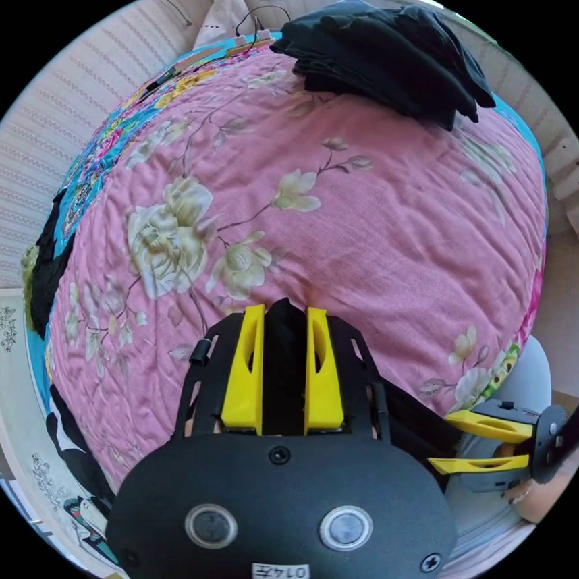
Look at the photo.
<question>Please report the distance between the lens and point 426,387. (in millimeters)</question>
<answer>I'd say 183 mm.</answer>
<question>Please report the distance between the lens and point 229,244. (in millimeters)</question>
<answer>I'd say 267 mm.</answer>
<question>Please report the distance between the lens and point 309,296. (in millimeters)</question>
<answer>I'd say 230 mm.</answer>
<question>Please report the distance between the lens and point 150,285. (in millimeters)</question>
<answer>I'd say 300 mm.</answer>
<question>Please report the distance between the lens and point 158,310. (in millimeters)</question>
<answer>I'd say 290 mm.</answer>
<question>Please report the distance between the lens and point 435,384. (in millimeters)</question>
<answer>I'd say 180 mm.</answer>
